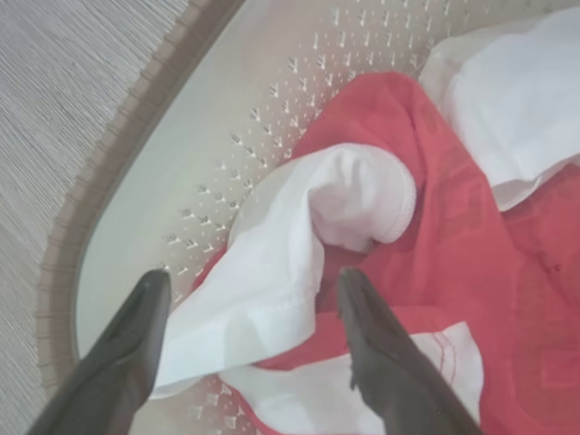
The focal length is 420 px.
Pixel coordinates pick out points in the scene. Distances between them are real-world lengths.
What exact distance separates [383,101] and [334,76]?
0.088 feet

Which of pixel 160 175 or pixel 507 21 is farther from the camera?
pixel 507 21

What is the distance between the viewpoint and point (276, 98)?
18.6cm

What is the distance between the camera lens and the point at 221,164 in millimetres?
184

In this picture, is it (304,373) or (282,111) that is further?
(282,111)

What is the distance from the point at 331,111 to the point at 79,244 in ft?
0.430

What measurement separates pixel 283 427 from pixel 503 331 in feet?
0.336

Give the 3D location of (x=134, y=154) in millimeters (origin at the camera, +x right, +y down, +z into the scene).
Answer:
(-55, -22, 145)

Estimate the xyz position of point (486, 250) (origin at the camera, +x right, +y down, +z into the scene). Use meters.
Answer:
(0.082, 0.014, 0.180)

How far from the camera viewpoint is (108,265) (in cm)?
15.4

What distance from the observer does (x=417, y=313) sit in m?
0.180

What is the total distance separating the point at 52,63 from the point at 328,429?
0.367 metres

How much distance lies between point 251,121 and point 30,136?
0.889 feet

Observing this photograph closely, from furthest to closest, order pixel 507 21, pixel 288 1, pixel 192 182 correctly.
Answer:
pixel 507 21 > pixel 192 182 > pixel 288 1

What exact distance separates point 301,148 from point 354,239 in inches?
2.30

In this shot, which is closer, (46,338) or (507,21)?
(46,338)

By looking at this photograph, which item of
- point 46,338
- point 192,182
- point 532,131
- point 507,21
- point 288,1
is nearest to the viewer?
point 46,338

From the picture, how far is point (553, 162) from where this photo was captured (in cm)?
18.9

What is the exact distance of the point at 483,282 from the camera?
0.597 feet

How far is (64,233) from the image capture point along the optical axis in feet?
0.453

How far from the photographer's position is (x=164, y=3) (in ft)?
1.112

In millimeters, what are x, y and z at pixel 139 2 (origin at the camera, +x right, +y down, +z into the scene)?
(-126, -179, 344)

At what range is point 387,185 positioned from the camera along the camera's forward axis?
0.585ft
